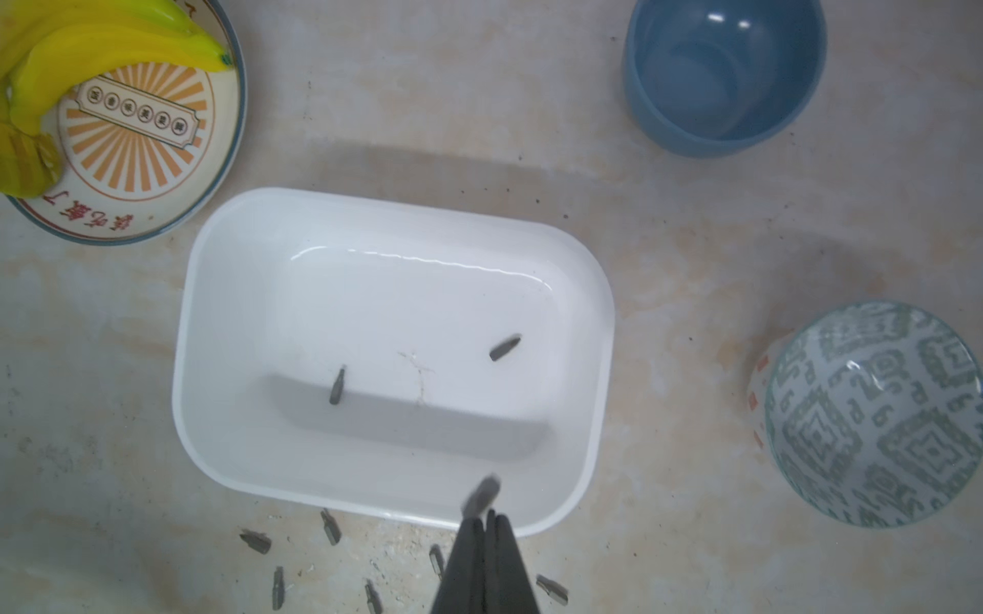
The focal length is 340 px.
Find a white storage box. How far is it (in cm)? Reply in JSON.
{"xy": [224, 318], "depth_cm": 21.1}
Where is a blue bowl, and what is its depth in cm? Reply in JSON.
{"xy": [723, 73], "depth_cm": 24.3}
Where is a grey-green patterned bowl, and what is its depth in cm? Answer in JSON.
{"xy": [873, 415], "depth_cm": 22.5}
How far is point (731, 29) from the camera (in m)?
0.23
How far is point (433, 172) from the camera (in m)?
0.26
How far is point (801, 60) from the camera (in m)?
0.21
